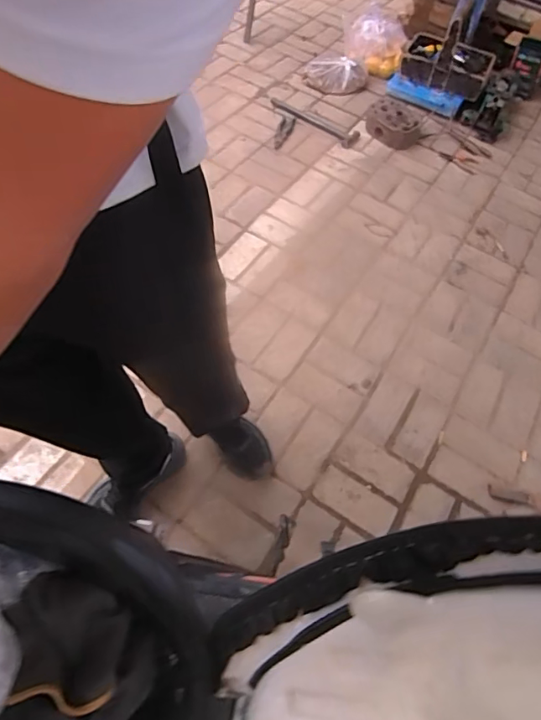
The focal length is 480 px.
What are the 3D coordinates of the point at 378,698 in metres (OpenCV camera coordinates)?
(0.085, 0.261, 0.389)

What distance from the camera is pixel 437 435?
1164 millimetres

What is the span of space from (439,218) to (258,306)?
2.282ft

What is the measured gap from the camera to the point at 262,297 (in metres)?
1.363

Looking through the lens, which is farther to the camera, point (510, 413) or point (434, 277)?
point (434, 277)

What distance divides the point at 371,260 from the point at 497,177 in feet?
2.174

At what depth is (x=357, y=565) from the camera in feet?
1.346

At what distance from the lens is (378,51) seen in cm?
188.1

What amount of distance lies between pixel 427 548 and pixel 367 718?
5.84 inches

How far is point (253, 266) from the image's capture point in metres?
1.403

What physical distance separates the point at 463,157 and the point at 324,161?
20.92 inches

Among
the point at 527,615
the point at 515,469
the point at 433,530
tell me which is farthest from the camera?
the point at 515,469

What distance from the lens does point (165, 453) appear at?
101.4cm

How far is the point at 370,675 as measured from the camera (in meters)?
0.398

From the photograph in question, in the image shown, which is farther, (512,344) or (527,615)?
(512,344)

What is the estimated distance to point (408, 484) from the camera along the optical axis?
3.616 feet

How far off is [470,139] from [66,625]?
75.73 inches

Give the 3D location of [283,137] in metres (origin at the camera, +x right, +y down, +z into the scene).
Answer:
(0.048, -0.817, 1.680)

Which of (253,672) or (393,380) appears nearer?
(253,672)

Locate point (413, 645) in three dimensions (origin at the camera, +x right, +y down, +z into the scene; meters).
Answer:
(0.108, 0.213, 0.372)

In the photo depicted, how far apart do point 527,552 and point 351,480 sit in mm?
835

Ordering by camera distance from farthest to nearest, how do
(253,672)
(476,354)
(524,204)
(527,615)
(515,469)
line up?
1. (524,204)
2. (476,354)
3. (515,469)
4. (253,672)
5. (527,615)

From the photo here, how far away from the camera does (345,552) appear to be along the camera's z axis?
0.421m
